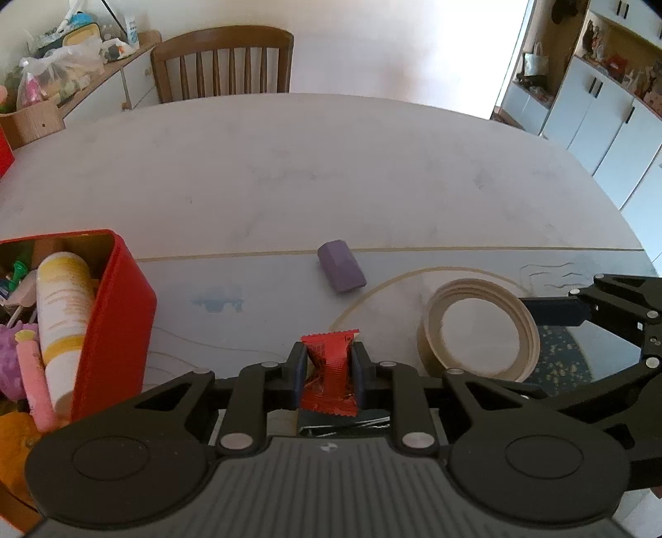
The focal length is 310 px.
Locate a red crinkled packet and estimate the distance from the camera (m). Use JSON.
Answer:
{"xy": [329, 368], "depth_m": 0.142}

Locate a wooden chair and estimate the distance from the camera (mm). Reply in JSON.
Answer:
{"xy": [232, 63], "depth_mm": 783}

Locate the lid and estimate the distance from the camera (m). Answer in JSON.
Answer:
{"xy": [432, 327], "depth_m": 0.157}

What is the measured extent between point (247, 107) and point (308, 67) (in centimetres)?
70.8

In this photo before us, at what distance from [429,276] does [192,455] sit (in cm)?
20.9

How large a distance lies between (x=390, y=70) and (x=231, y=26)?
56.6 centimetres

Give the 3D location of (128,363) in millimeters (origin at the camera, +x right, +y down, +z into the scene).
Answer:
(-114, 50, 145)

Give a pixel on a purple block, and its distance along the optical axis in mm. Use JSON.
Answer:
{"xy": [341, 267], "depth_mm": 209}

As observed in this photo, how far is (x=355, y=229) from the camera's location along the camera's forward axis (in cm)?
24.8

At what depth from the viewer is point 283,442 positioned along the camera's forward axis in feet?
0.192

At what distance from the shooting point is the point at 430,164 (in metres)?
0.317

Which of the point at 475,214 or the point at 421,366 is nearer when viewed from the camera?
the point at 421,366

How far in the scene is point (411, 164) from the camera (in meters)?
0.311

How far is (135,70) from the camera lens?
0.581 metres

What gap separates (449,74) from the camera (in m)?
0.921

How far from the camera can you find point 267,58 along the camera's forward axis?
769mm

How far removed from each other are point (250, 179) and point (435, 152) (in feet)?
0.708

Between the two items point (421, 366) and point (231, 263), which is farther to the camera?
point (231, 263)

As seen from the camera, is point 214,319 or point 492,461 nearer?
point 492,461

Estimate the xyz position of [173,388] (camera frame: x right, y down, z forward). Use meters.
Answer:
(-0.046, 0.034, 0.081)

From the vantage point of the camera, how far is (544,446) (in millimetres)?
46

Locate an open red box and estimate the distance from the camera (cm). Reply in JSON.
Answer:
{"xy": [120, 306], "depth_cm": 14.3}
